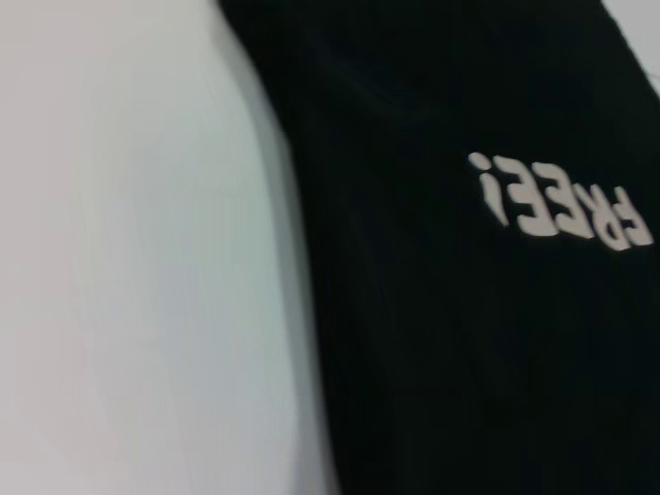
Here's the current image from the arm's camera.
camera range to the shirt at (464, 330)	27 cm.
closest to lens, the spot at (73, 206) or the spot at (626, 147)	The spot at (73, 206).
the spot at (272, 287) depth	23 cm.
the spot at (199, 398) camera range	19 cm.
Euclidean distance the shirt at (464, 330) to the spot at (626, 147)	31 cm.
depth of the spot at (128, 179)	22 cm.
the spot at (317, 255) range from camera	25 cm.
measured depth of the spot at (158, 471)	18 cm.
